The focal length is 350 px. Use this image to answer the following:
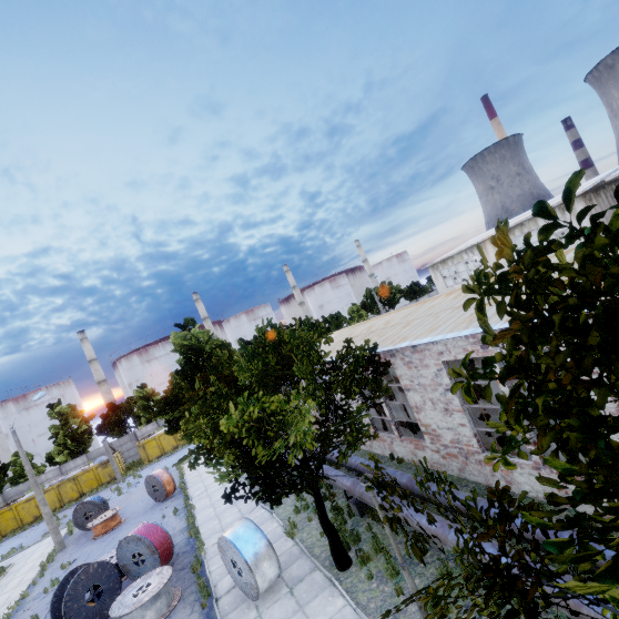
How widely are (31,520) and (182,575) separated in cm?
3422

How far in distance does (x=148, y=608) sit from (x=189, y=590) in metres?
1.43

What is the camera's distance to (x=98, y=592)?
13.5 m

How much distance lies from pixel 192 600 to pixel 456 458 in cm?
1021

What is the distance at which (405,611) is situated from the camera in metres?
7.97

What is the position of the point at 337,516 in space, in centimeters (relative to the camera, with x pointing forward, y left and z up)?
(1274, -106, -757)

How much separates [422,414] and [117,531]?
70.5 ft

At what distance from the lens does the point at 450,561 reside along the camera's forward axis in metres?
8.78

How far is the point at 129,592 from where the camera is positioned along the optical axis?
12.5 meters

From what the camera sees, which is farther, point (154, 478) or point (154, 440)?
point (154, 440)

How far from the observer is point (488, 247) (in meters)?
32.8

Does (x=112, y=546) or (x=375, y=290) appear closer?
(x=112, y=546)

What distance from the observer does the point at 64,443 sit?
49.2m

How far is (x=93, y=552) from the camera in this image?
20603 millimetres

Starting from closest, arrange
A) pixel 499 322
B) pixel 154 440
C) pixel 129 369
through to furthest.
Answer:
pixel 499 322, pixel 154 440, pixel 129 369

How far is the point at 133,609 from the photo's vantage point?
1133 centimetres

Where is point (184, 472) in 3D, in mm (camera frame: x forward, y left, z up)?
(29587, 10312, -13618)

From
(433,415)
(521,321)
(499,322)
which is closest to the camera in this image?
(521,321)

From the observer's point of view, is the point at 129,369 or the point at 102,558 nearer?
the point at 102,558

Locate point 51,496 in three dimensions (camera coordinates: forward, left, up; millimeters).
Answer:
(37452, 26805, -19617)

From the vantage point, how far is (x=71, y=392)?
2928 inches

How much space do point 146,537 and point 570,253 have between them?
19.1 meters

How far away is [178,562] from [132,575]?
69.4 inches
